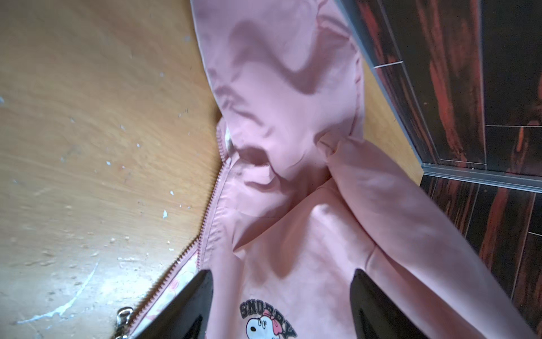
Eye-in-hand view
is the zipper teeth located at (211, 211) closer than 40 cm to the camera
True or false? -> True.
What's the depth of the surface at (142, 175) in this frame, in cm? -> 17.8
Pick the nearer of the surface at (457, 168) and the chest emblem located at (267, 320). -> chest emblem located at (267, 320)
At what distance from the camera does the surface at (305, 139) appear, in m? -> 0.245
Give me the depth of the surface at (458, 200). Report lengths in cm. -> 64.8
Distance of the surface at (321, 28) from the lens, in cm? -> 23.5
